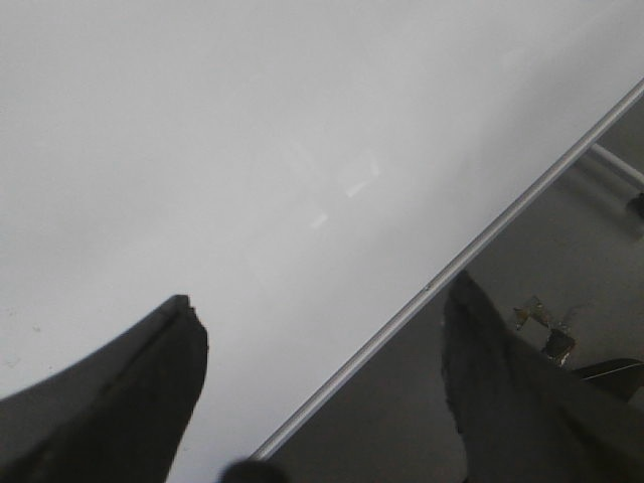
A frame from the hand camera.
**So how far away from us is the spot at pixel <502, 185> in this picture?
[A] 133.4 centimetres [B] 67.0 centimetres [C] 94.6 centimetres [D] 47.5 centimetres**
D

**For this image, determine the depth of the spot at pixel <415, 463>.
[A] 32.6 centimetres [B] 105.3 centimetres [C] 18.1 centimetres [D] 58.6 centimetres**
B

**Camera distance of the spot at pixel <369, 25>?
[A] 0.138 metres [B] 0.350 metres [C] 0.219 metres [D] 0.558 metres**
B

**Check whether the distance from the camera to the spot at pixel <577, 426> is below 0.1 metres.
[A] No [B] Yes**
B

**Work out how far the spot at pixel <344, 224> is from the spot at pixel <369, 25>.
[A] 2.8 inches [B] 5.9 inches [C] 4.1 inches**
B

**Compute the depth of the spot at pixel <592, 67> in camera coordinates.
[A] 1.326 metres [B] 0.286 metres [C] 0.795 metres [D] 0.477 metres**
D

